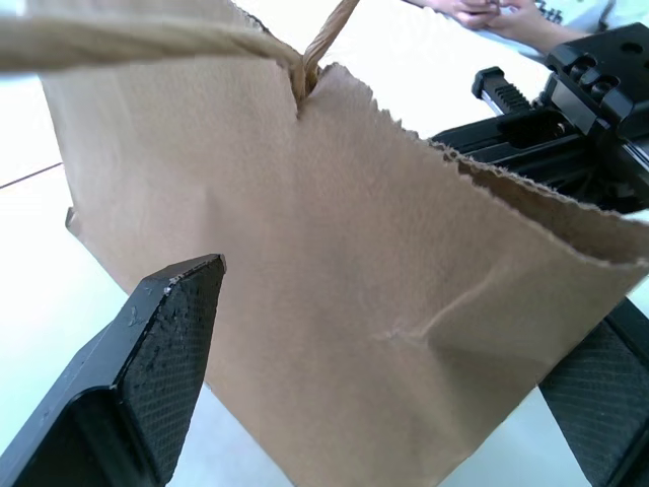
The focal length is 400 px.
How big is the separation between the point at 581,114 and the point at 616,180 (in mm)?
24

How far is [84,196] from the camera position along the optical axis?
7.42 inches

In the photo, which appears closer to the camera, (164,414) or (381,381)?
(164,414)

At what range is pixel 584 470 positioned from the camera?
7.0 cm

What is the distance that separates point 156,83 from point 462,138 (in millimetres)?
94

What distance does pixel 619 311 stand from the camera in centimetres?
6.4

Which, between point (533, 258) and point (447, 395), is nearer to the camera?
point (533, 258)

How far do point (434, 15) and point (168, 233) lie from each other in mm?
633

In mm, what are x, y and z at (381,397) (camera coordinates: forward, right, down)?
(100, 14, 38)

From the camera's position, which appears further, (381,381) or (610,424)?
(381,381)

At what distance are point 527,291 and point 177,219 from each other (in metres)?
0.102

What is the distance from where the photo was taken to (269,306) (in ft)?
0.380

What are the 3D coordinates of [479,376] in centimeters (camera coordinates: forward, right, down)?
(7.8, 3.0, 2.6)

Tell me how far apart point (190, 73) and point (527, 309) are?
91mm

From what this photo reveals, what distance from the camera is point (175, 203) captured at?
0.410 feet

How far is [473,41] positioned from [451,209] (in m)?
0.617

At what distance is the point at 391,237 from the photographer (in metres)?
0.076

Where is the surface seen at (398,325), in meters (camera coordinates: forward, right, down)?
(0.086, 0.016, 0.018)

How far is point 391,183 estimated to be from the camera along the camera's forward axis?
0.071 meters

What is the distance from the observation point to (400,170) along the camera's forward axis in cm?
6.9

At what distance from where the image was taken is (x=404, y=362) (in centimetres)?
8.9
